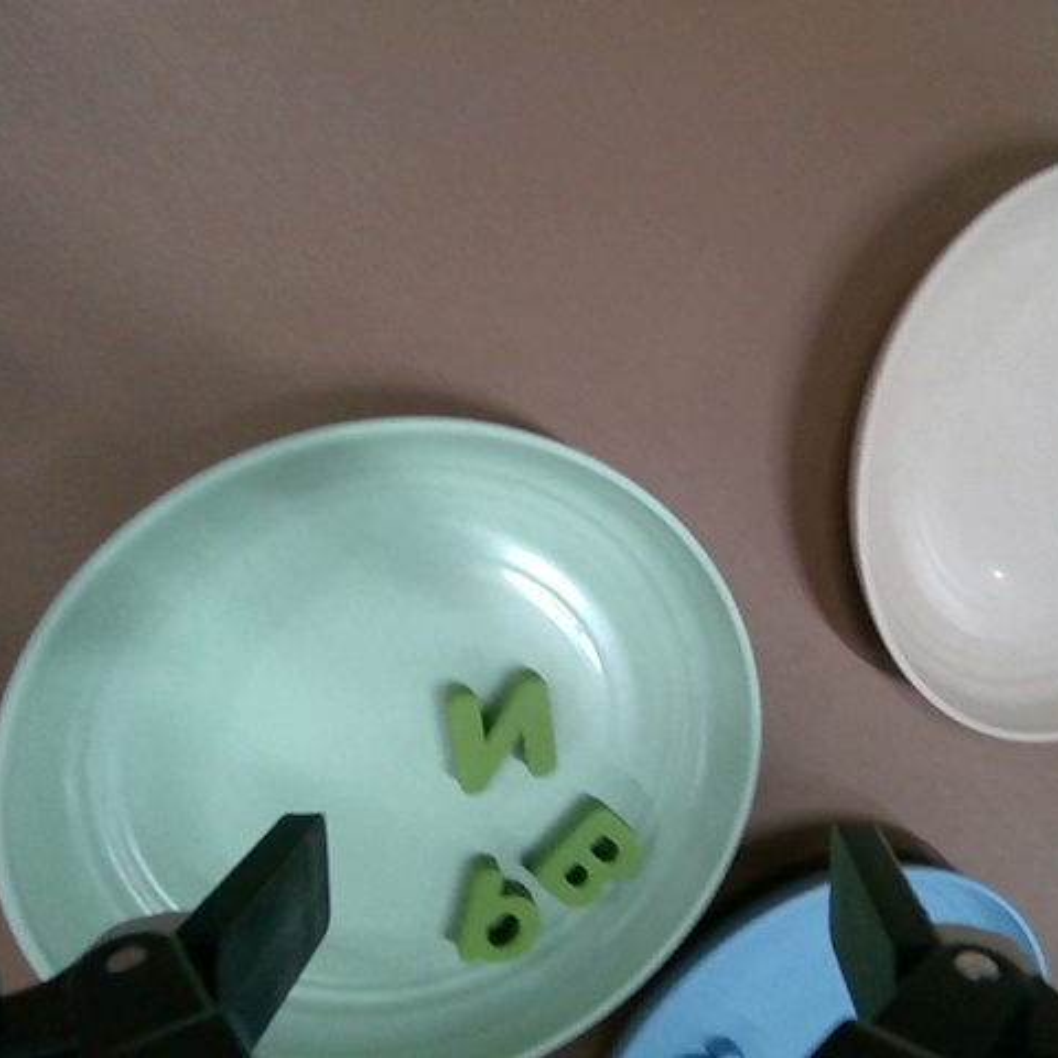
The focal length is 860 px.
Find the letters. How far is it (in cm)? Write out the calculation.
Pixel: (574, 893)
Endpoints: (560, 898), (623, 822)
Size in pixels = sqrt((623 - 560)^2 + (898 - 822)^2) = 99 px
Physical size ≈ 3.0 cm
Depth = focal length * physical size / size in pixels = 860 * 3.0 / 99 = 26.1 cm
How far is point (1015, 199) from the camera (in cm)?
25.0
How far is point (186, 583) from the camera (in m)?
0.209
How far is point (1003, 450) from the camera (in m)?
0.298
